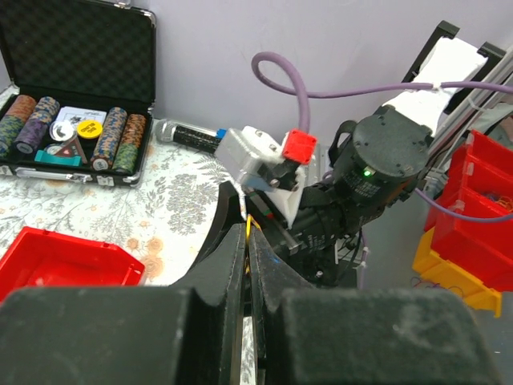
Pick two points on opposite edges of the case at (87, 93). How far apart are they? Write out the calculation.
Physical size: about 28.6 cm
Edges: (19, 93), (155, 93)
Size in pixels = 155 - 19 = 136 px
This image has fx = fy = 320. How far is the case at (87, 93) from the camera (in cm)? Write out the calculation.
Depth = focal length * physical size / size in pixels = 320 * 28.6 / 136 = 67.3 cm
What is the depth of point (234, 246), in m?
0.116
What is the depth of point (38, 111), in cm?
64.4
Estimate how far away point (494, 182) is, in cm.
65.9
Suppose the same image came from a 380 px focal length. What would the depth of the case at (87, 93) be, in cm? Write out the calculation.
Depth = focal length * physical size / size in pixels = 380 * 28.6 / 136 = 79.9 cm
